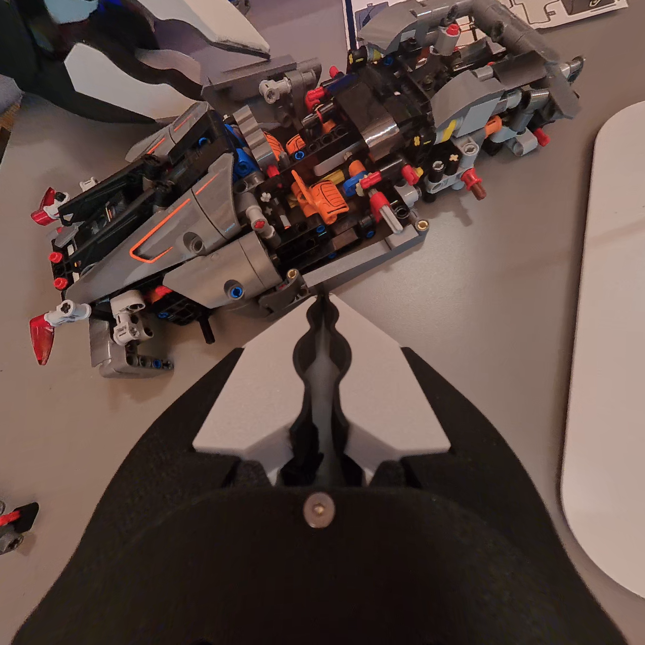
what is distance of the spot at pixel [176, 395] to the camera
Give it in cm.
approximately 16.0 centimetres
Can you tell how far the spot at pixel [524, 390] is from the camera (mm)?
approximately 125 millimetres
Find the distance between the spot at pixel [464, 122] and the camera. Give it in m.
approximately 0.119 metres
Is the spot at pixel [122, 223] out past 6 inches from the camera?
nope
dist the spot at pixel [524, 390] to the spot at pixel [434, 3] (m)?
approximately 0.189 metres
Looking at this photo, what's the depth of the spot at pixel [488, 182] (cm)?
approximately 15.2 centimetres
